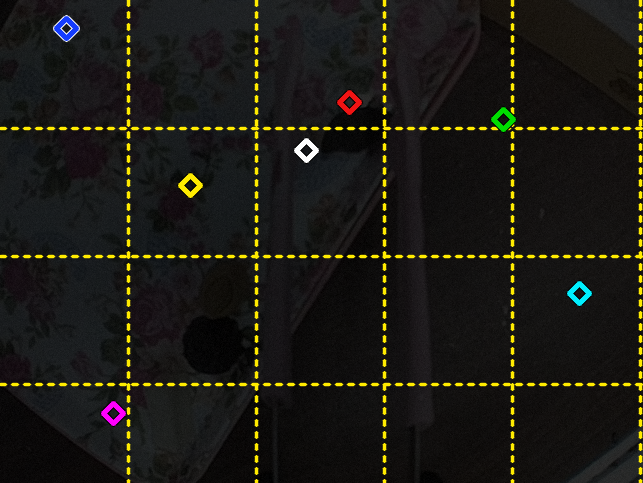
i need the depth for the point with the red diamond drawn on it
About 18.2 cm
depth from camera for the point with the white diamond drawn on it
About 18.5 cm
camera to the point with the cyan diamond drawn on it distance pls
About 19.3 cm
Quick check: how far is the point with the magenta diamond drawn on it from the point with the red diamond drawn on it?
About 19.7 cm
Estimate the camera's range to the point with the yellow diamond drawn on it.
About 18.7 cm
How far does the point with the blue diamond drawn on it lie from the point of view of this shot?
About 18.1 cm
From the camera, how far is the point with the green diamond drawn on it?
About 18.7 cm
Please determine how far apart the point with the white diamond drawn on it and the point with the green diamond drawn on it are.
About 9.5 cm
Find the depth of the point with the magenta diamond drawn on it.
About 20.1 cm
